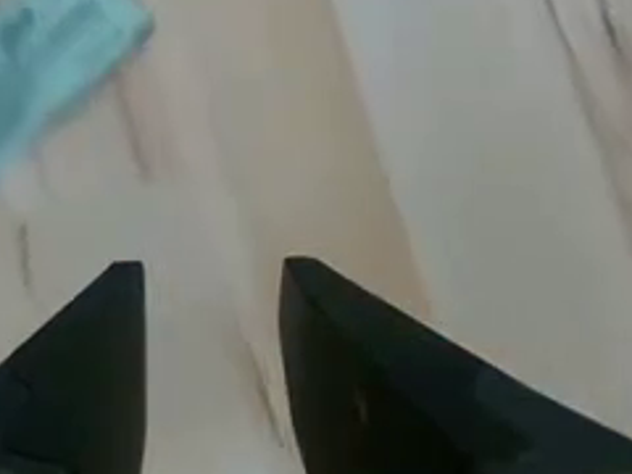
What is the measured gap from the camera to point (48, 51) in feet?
0.64

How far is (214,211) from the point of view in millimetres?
195

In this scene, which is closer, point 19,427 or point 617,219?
point 19,427

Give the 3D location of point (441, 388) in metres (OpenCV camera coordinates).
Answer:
(0.010, 0.012, 0.075)

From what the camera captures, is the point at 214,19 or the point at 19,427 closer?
the point at 19,427

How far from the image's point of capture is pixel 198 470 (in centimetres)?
19.2

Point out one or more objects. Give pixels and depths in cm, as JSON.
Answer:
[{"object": "table", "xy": [480, 64], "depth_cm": 19.6}]

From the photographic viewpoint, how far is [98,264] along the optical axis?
0.637 ft

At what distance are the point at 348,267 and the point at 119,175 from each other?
2.21 inches

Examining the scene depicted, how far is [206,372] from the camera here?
193 mm

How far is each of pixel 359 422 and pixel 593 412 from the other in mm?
125

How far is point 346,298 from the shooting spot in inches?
3.73

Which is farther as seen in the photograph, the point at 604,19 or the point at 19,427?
the point at 604,19

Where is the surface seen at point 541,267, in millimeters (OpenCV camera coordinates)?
(46, 6, 195)

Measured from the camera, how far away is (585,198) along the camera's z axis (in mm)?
195

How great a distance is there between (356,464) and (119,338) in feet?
0.08

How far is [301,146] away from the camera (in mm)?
195

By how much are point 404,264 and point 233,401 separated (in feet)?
0.16
